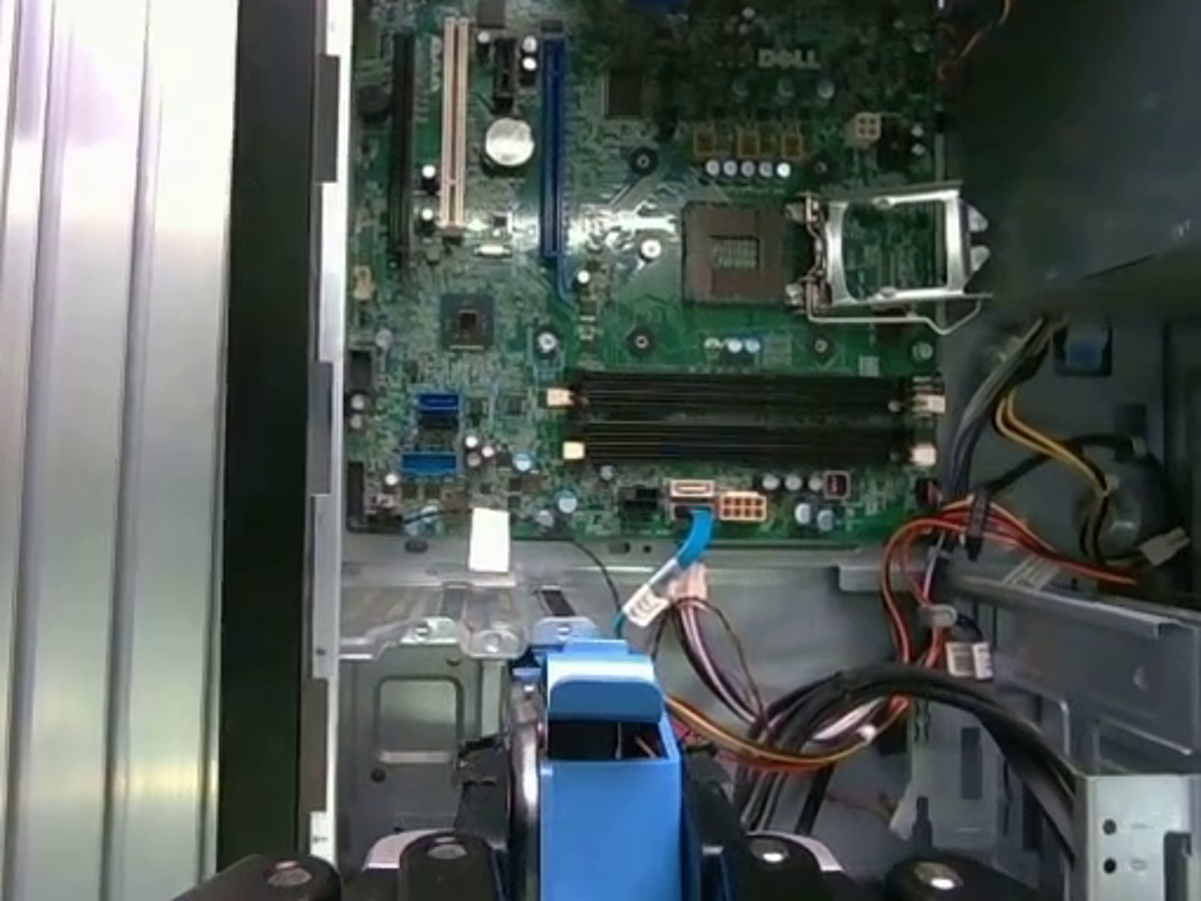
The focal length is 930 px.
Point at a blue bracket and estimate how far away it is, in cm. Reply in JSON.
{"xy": [612, 810], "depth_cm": 13.9}
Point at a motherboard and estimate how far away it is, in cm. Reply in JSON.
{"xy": [602, 156], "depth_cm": 38.8}
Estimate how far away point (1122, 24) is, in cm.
28.9
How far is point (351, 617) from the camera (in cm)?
27.5
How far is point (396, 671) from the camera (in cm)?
39.1
